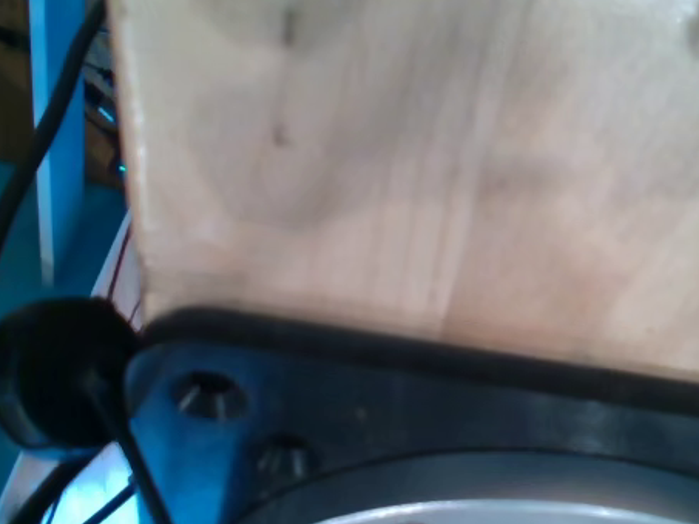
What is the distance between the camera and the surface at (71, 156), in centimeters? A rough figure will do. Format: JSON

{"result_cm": 113}

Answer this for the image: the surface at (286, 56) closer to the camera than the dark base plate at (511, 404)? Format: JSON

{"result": true}

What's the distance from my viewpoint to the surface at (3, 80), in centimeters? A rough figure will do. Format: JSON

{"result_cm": 113}

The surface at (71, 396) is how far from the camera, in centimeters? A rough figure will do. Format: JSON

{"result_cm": 15}

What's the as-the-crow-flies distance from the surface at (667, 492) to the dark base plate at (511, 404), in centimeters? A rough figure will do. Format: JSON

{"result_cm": 3}

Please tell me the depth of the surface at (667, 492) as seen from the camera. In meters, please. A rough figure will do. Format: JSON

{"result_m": 0.14}

